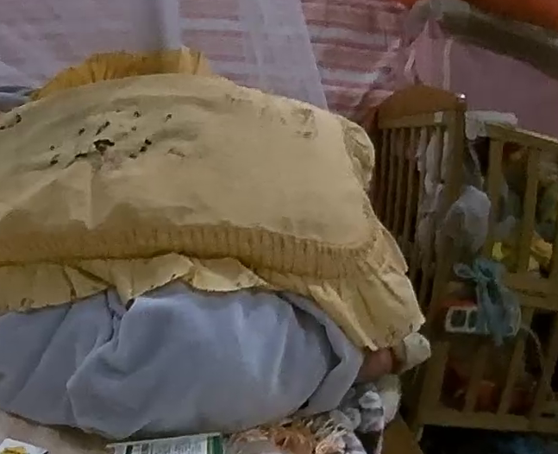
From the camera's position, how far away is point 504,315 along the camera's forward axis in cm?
97.2

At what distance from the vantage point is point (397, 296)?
0.50 m

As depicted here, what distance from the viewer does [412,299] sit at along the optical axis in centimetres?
51.2

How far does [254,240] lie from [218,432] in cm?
17.6

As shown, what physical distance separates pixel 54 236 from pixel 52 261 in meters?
0.04

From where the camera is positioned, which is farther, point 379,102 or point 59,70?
point 379,102

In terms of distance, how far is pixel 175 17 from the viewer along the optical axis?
0.64 metres

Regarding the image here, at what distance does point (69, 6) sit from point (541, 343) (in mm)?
1040

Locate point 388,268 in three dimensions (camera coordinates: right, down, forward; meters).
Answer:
(0.107, 0.036, 0.518)

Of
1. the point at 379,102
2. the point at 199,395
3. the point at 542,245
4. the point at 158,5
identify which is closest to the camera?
the point at 199,395

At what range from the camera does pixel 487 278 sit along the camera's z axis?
974 millimetres

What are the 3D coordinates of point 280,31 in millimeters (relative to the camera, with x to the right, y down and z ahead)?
(18, -307, 796)

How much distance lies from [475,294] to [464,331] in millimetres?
72

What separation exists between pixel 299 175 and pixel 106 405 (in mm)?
295

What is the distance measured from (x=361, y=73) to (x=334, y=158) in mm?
1101

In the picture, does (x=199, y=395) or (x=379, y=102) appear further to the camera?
(x=379, y=102)

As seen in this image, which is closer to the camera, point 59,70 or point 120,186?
point 120,186

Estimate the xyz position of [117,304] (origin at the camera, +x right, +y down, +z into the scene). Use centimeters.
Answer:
(-14.9, 7.0, 47.5)

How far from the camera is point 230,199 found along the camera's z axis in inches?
19.81

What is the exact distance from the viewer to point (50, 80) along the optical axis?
2.148 feet

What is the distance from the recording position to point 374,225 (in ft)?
1.82

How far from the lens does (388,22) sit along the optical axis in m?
1.60

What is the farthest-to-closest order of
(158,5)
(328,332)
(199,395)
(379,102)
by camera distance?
(379,102)
(158,5)
(328,332)
(199,395)
